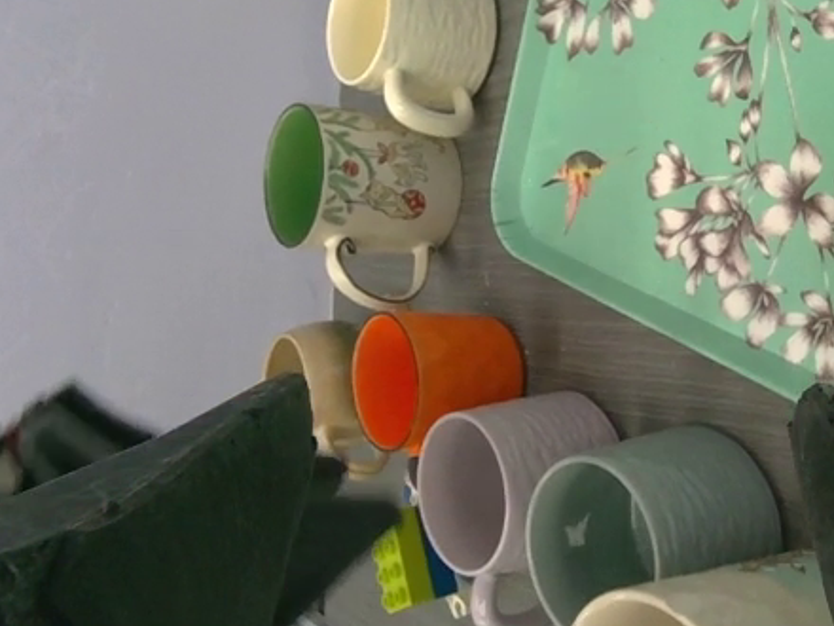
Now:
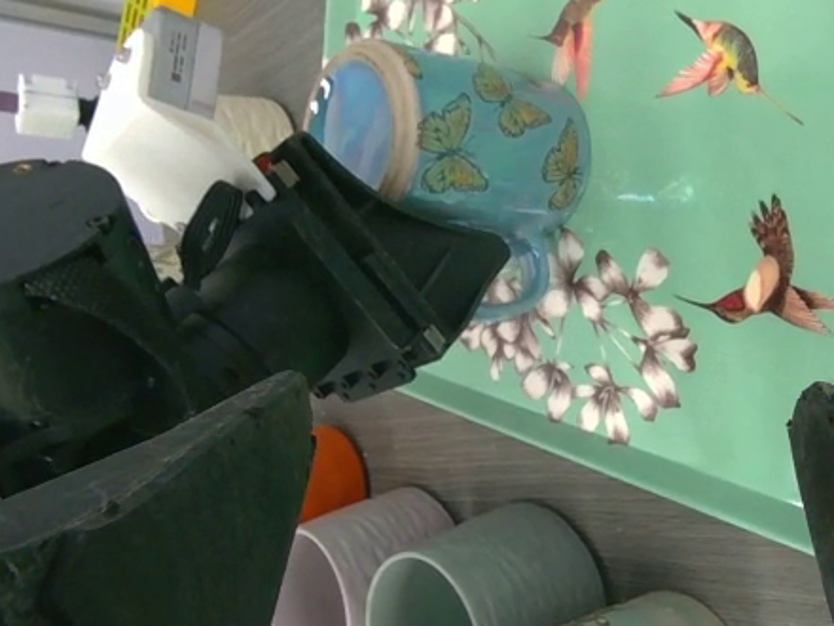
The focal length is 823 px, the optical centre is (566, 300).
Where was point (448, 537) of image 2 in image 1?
[624, 450]
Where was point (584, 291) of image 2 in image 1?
[815, 210]
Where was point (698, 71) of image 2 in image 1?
out of view
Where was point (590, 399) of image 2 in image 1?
[801, 329]
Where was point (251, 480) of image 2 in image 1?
on the gripper
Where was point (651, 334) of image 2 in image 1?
out of view
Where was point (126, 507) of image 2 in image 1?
on the gripper
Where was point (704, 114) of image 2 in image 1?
out of view
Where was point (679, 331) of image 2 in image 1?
out of view
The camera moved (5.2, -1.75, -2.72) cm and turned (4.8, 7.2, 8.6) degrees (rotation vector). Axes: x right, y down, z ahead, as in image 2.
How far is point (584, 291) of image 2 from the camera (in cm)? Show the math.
Match in image 1: (815, 210)
Lens distortion: small
Corrected for the turn = (815, 210) rotated by (-4.8, -7.2, -8.6) degrees = (694, 253)
Shift in x = 694 − 584 = 110 px
Pixels from centre = 694 − 566 = 128 px
Depth = (focal length × move right − pixels from centre × move ahead) / shift = (823 × 5.2 − 128 × (-2.72)) / 110 = (4279.6 − (-348.16)) / 110 = 4627.76 / 110 = 42.1 cm
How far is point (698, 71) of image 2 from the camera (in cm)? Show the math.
Match in image 1: out of view, so can't triangulate
Estimated depth ≈ 37.0 cm
